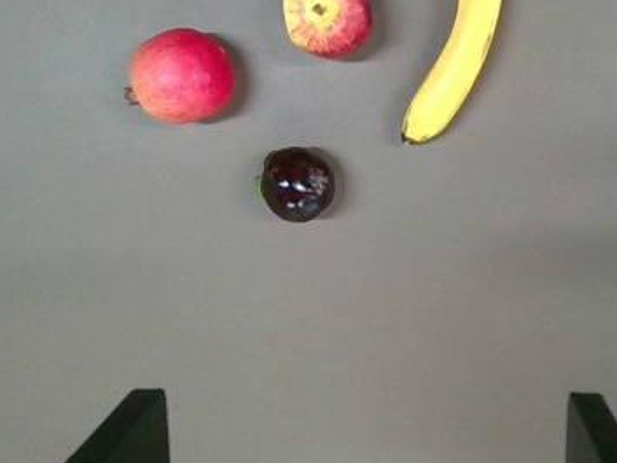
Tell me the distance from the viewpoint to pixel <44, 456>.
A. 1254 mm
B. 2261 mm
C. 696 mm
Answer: C
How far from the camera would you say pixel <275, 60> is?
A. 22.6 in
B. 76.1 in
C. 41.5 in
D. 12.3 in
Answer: A
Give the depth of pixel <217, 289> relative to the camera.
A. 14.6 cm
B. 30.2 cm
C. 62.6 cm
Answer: C
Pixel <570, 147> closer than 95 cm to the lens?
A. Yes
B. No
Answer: A
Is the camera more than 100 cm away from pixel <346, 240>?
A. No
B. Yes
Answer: A
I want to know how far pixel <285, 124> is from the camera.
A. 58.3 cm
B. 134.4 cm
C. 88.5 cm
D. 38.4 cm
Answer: A
